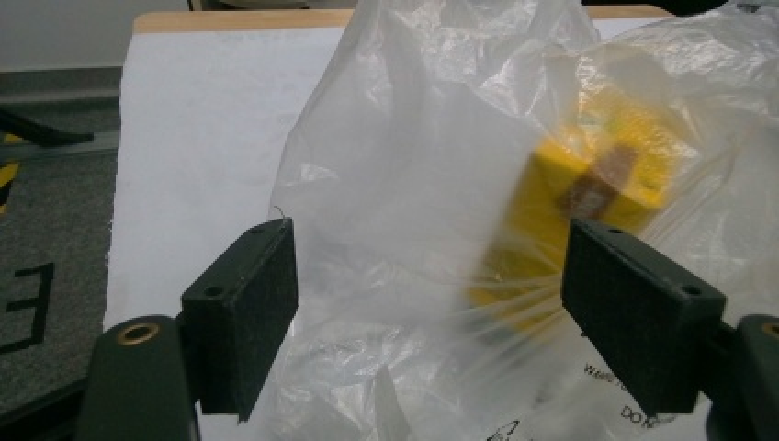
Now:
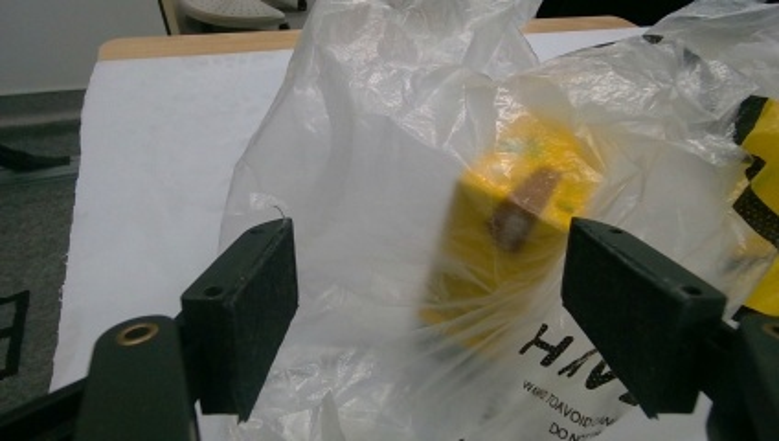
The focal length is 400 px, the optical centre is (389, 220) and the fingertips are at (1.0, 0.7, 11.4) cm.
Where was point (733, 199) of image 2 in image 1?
out of view
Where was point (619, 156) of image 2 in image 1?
[712, 132]
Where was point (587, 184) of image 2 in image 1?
[678, 159]
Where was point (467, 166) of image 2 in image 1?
[550, 137]
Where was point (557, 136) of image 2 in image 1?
[646, 109]
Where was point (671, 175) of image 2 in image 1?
[764, 155]
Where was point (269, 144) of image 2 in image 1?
[325, 113]
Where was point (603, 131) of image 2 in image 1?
[698, 104]
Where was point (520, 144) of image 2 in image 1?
[604, 116]
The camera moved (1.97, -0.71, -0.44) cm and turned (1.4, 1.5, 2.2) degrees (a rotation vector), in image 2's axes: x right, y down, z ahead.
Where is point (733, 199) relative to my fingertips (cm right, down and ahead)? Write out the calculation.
Match in image 1: out of view, so can't triangulate
Estimated depth ≈ 11.9 cm
Right of the camera ≈ 10.4 cm
Down from the camera ≈ -0.6 cm
From the fingertips = (right, down, depth) − fingertips = (10.4, -0.6, 11.9) − (1.0, 0.7, 11.4) = (9.4, -1.3, 0.5) cm
Between the fingers? no
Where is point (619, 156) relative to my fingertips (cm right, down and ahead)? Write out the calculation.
Match in image 1: (712, 132)
Lens distortion: small
Without the rotation = (712, 132) rotated by (-1.4, -1.5, -2.2) degrees = (690, 132)
Parallax in x = 690 − 619 = 71 px
Pixels from centre = 690 − 389 = 301 px
Depth = (focal length × move right − pixels from centre × move ahead) / parallax = (400 × 1.97 − 301 × (-0.44)) / 71 = (788 − (-132.44)) / 71 = 920.44 / 71 = 13.0 cm
Right of the camera = (x − centre x) × depth / focal length = (619 − 389) × 13.0 / 400 = 7.5 cm
Down from the camera = (y − centre y) × depth / focal length = (156 − 220) × 13.0 / 400 = -2.1 cm
From the fingertips = (right, down, depth) − fingertips = (7.5, -2.1, 13.0) − (1.0, 0.7, 11.4) = (6.5, -2.8, 1.6) cm
Between the fingers? no
